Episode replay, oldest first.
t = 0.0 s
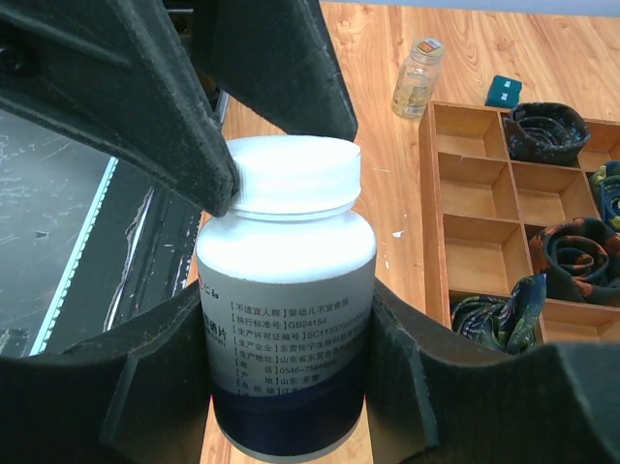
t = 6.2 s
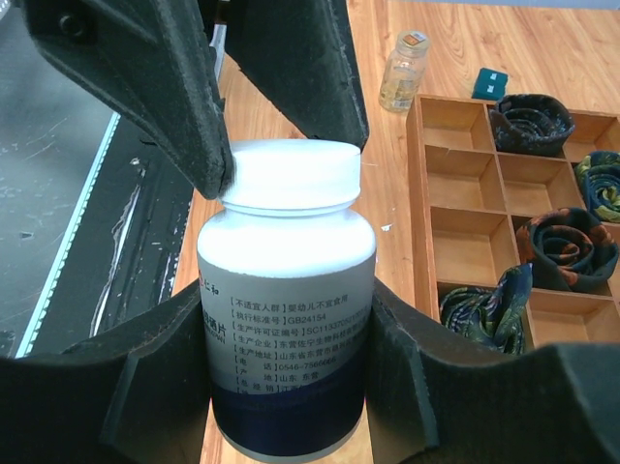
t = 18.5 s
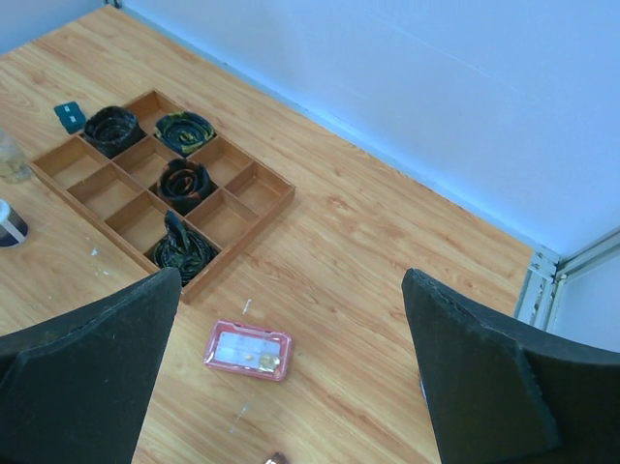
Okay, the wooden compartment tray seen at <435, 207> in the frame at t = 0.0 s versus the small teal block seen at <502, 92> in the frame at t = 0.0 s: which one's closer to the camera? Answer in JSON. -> {"answer": "wooden compartment tray"}
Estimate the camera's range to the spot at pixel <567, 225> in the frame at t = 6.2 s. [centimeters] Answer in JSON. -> {"answer_cm": 36.7}
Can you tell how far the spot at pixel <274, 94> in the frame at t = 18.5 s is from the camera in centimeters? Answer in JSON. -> {"answer_cm": 83.3}
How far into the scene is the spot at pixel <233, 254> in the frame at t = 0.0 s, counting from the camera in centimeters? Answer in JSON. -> {"answer_cm": 8.8}
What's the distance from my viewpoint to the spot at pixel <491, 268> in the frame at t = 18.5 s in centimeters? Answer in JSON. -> {"answer_cm": 68.4}
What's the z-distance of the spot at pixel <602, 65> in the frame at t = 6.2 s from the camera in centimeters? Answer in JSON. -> {"answer_cm": 59.7}
